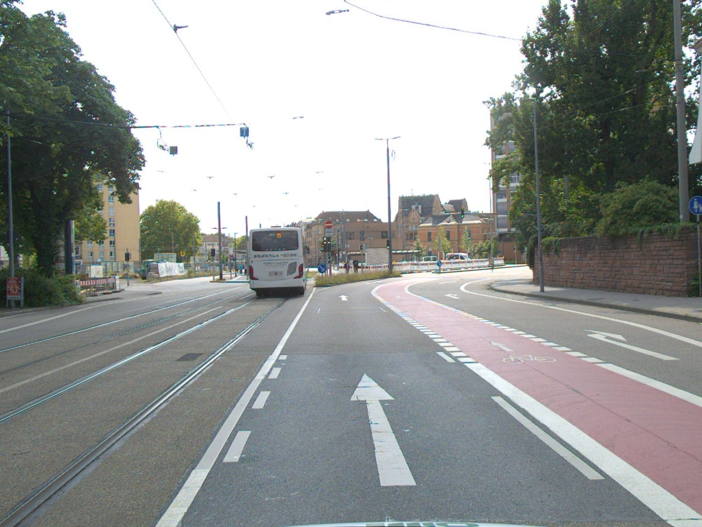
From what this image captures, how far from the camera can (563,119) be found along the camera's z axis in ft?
123

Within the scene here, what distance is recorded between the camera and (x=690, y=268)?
23511 millimetres

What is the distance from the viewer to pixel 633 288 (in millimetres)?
27951

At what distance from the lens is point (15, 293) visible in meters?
30.1

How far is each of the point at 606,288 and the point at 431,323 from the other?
50.3 feet

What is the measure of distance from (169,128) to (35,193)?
10.6 meters

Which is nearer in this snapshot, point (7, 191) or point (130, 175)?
point (7, 191)

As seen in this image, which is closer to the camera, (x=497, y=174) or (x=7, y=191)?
(x=7, y=191)

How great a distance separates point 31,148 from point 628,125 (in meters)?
28.2

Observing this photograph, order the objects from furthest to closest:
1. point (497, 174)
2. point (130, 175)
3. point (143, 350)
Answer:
point (497, 174), point (130, 175), point (143, 350)

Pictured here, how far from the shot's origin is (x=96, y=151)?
33.3 metres

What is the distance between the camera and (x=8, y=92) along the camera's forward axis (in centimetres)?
2606

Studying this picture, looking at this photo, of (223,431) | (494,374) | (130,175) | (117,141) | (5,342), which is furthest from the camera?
(130,175)

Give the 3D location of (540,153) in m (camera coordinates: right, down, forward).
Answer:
(9.94, -5.49, 36.71)

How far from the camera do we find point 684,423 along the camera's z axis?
636 cm

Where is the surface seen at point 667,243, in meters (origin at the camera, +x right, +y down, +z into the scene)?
(11.32, -0.66, 24.82)

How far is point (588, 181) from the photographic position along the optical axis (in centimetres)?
3720

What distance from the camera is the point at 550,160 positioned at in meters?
36.1

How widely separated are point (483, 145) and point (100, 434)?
54.0m

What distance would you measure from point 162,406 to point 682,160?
928 inches

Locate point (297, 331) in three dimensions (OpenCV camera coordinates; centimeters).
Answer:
(-124, 150, 1652)

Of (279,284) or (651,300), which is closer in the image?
(651,300)

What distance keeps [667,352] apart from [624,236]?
18777mm
